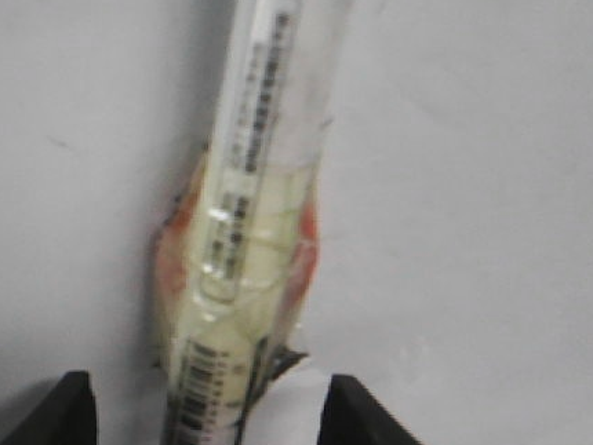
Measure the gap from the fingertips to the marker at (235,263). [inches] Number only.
1.2
